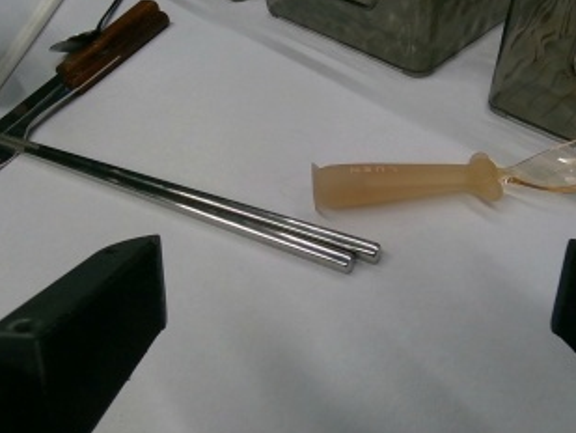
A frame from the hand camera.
closer: point 491,398 or point 256,284	point 491,398
depth of point 211,252 (m)	0.176
range point 256,284 to point 267,297 (m)	0.008
range to point 267,297 (m)	0.158
camera depth of point 371,269 (m)	0.158
depth of point 274,139 (m)	0.216
depth at point 444,363 (m)	0.131
